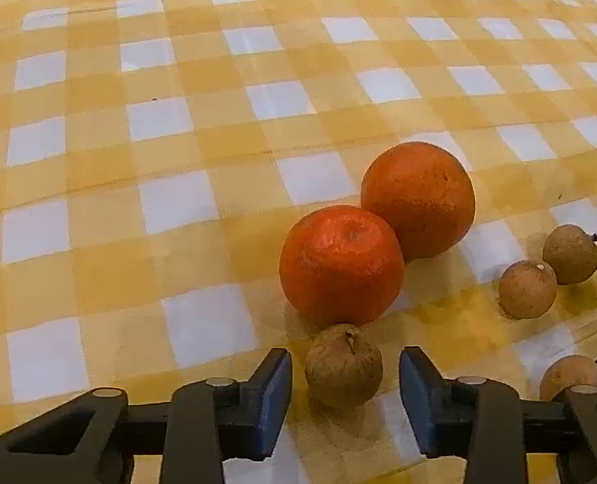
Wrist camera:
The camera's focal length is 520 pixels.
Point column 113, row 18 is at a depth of 0.291 metres.
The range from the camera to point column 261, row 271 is 0.201 metres.
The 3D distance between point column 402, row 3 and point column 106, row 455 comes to 0.347 metres.
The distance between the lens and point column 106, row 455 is 0.078 metres.
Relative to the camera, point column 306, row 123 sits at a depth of 0.251 metres.
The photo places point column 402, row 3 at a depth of 0.337 metres.
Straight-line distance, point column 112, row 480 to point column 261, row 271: 0.128 metres.
